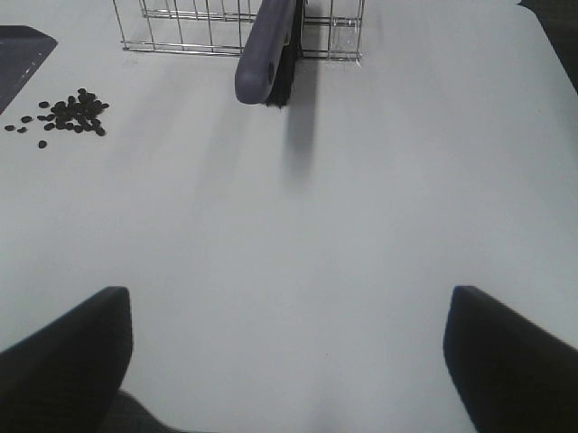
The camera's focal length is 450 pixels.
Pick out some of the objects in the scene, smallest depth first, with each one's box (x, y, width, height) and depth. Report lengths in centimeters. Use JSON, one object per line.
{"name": "dark gray dustpan", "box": [0, 25, 58, 89], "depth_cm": 56.5}
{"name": "metal wire rack", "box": [113, 0, 252, 61], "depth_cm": 60.7}

